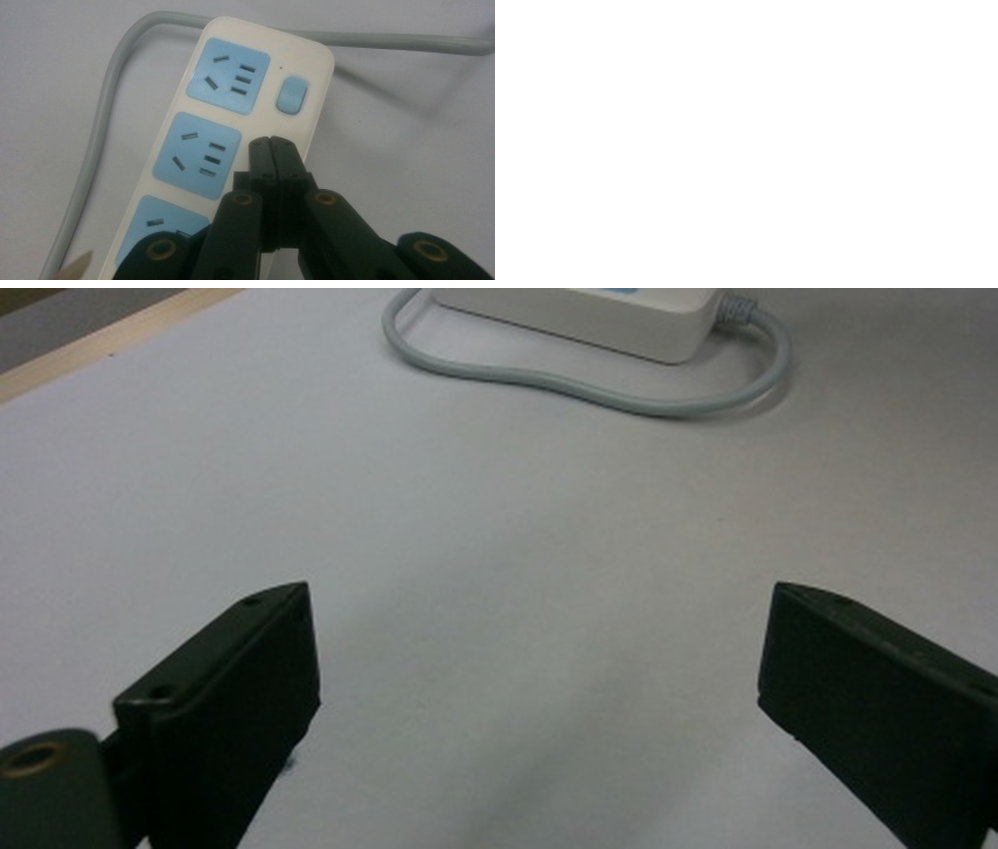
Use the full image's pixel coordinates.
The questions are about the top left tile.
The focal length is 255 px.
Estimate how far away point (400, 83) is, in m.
0.154
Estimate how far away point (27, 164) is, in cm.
15.4
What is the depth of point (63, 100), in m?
0.161
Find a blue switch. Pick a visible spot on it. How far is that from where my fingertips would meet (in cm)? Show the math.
Where the fingertips would meet: pixel (267, 154), depth: about 11.2 cm
Blue switch: pixel (291, 95), depth: about 12.3 cm
Forward = object depth - fingertip depth = 12.3 - 11.2 = 1.1 cm
Right of the fingertips: about 1.3 cm
Down from the fingertips: about -2.8 cm
Total distance = sqrt(forward^2 + right^2 + down^2) = sqrt(1.1^2 + 1.3^2 + (-2.8)^2) = 3.3 cm
